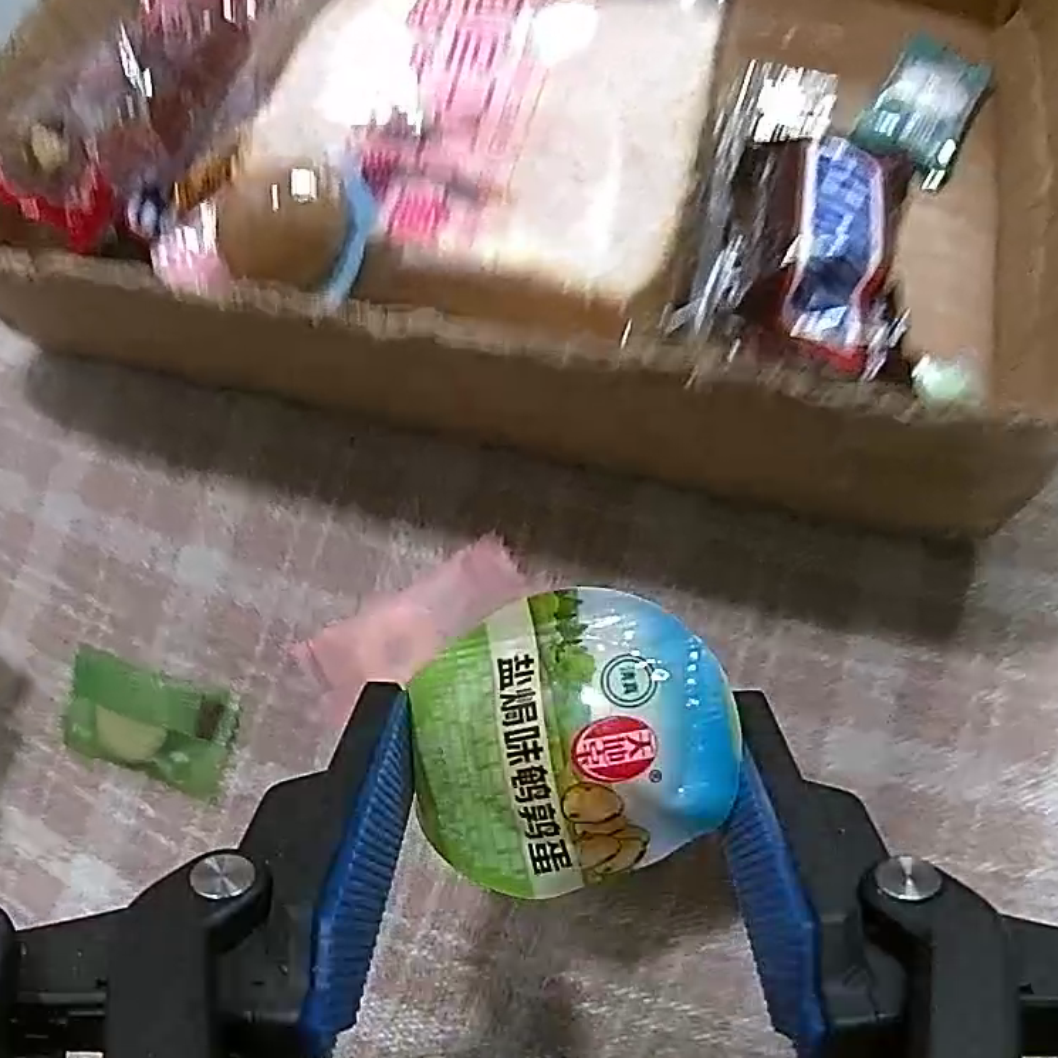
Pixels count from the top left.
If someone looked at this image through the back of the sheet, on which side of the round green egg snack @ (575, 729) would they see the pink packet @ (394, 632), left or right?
right
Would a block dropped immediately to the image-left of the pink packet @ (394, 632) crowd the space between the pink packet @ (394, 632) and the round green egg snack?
no
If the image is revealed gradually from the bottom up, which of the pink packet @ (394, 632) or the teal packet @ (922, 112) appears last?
the teal packet
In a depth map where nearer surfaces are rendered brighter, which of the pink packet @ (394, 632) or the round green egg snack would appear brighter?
the round green egg snack
